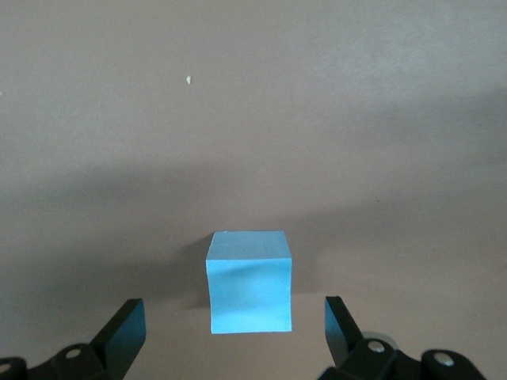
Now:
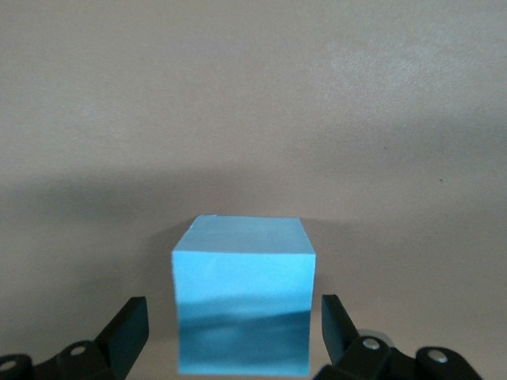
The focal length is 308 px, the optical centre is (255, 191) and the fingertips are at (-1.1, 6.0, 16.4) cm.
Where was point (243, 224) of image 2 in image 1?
[246, 237]
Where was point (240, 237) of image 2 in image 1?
[245, 247]
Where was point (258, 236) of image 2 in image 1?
[257, 246]
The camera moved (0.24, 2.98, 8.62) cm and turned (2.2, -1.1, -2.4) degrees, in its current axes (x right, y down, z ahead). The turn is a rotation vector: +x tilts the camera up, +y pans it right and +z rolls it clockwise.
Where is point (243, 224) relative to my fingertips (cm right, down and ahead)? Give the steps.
In image 1: (246, 237)
Lens distortion: small
Without the rotation = (246, 237) rotated by (-2.2, 1.1, 2.4) degrees = (250, 249)
Parallax in y = 249 - 224 = 25 px
Pixels from centre = 249 - 191 = 58 px
Depth = (focal length × move down - pixels from centre × move ahead) / parallax = (308 × 2.98 - 58 × 8.62) / 25 = (917.84 - 499.96) / 25 = 417.88 / 25 = 16.7 cm
Right of the camera = (x - centre x) × depth / focal length = (243 - 255) × 16.7 / 308 = -0.7 cm
Down from the camera = (y - centre y) × depth / focal length = (224 - 191) × 16.7 / 308 = 1.8 cm
Offset = (right, down, depth) - fingertips = (-0.7, 1.8, 16.7) - (-1.1, 6.0, 16.4) = (0.4, -4.2, 0.3) cm
Between the fingers? no
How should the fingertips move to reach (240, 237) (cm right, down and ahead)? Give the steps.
In image 1: (245, 247)
Lens distortion: small
Without the rotation = (245, 247) rotated by (-2.2, 1.1, 2.4) degrees = (248, 259)
Parallax in y = 259 - 237 = 22 px
Pixels from centre = 259 - 191 = 68 px
Depth = (focal length × move down - pixels from centre × move ahead) / parallax = (308 × 2.98 - 68 × 8.62) / 22 = (917.84 - 586.16) / 22 = 331.68 / 22 = 15.1 cm
Right of the camera = (x - centre x) × depth / focal length = (240 - 255) × 15.1 / 308 = -0.7 cm
Down from the camera = (y - centre y) × depth / focal length = (237 - 191) × 15.1 / 308 = 2.3 cm
Offset = (right, down, depth) - fingertips = (-0.7, 2.3, 15.1) - (-1.1, 6.0, 16.4) = (0.4, -3.7, -1.3) cm
Between the fingers? no
